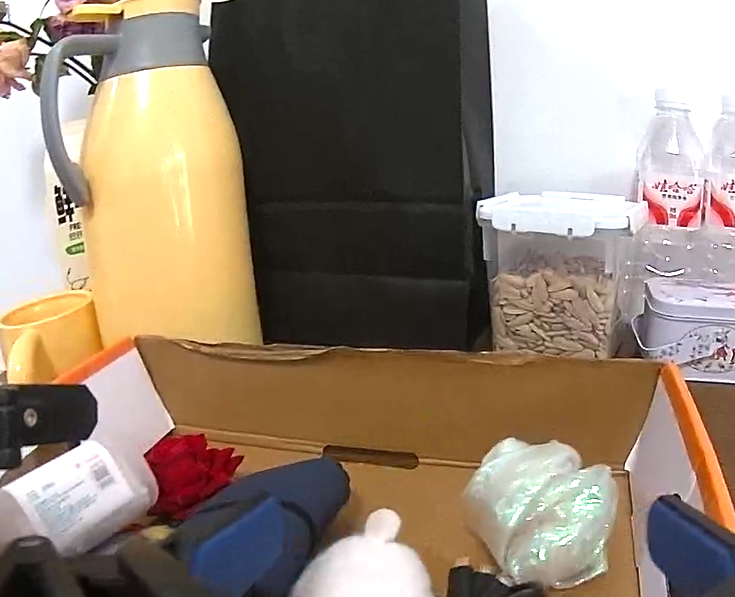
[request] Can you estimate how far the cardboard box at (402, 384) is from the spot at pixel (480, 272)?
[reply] 19.0 centimeters
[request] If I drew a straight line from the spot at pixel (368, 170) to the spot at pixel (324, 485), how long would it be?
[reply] 29.8 centimeters
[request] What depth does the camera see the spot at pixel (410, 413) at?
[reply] 31.9 centimeters
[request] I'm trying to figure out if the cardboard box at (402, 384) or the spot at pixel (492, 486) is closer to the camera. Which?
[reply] the spot at pixel (492, 486)
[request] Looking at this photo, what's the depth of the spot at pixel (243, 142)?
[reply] 52.4 centimeters
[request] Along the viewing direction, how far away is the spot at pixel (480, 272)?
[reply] 47.7 centimeters
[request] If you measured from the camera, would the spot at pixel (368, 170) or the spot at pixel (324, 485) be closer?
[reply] the spot at pixel (324, 485)
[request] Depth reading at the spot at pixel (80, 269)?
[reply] 54.4 centimeters
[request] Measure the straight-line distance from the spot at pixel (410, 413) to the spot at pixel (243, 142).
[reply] 32.4 centimeters
